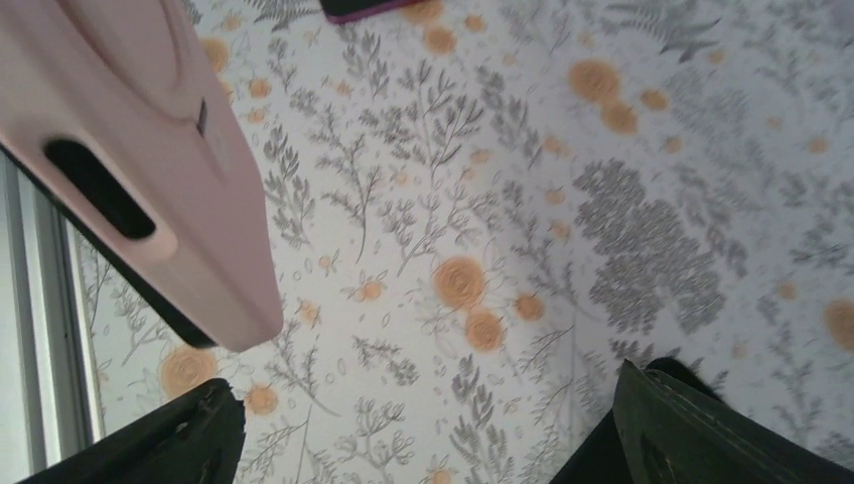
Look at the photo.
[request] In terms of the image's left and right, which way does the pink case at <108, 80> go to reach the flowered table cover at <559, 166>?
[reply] right
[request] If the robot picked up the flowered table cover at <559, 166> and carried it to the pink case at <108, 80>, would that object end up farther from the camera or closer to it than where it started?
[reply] closer
